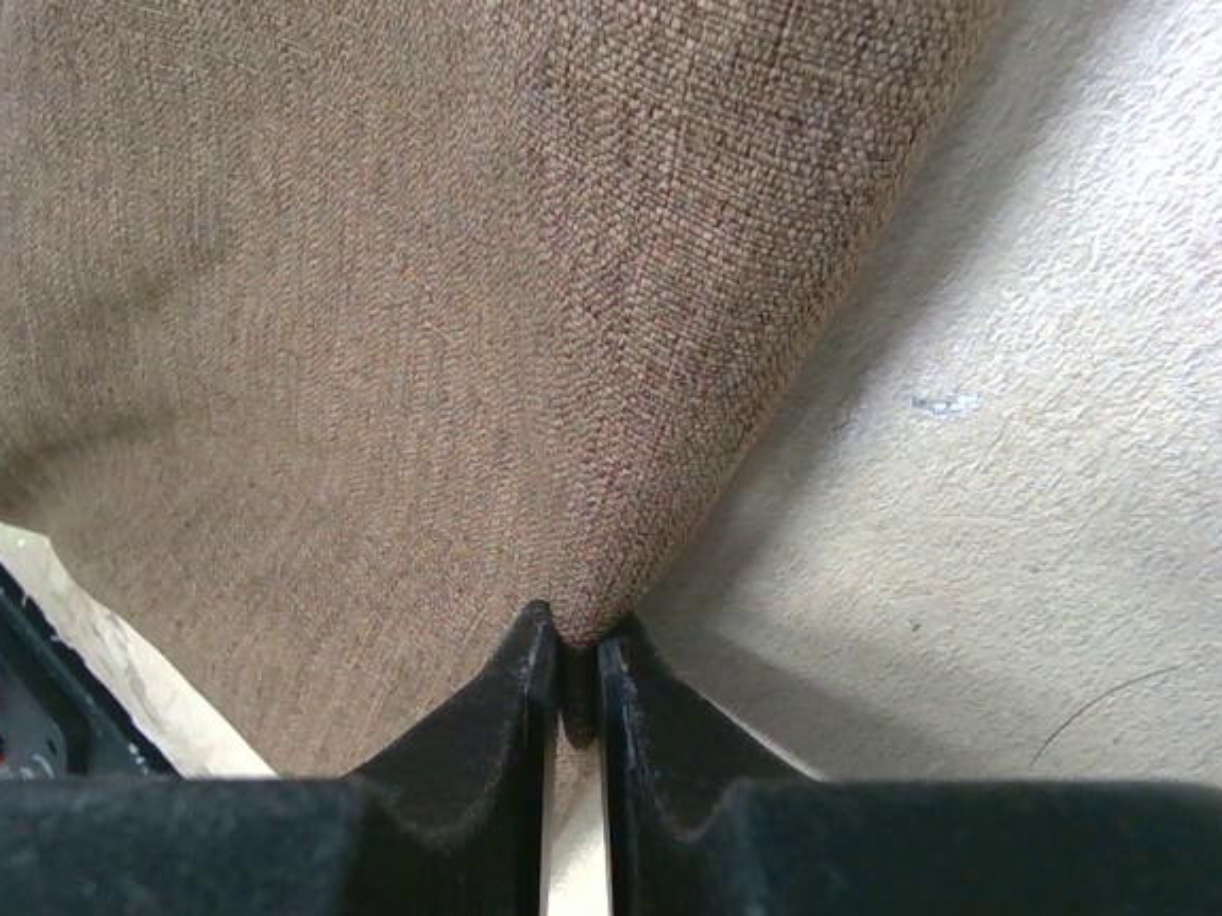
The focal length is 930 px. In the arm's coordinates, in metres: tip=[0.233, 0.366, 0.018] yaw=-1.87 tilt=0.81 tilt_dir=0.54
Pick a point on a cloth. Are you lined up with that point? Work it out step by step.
Cloth: at (328, 292)
Where the gripper would land if it went straight down: (597, 607)
Gap right in the image ≈ -0.050 m
Gap up in the image ≈ 0.047 m
Image right, in the arm's axes = (cos(yaw), sin(yaw)) = (cos(-1.87), sin(-1.87)) = (-0.295, -0.956)
Image up, in the arm's axes = (-sin(yaw), cos(yaw)) = (0.956, -0.295)
Move = gap right * image right + gap up * image up = -0.050 * (-0.295, -0.956) + 0.047 * (0.956, -0.295) = (0.060, 0.034) m
New position = tip + move = (0.233, 0.366) + (0.060, 0.034) = (0.293, 0.400) m
Length of the move = sqrt(0.060^2 + 0.034^2) = 0.069 m
Lined up (within 0.02 m)? 0.069 >= 0.02, so no
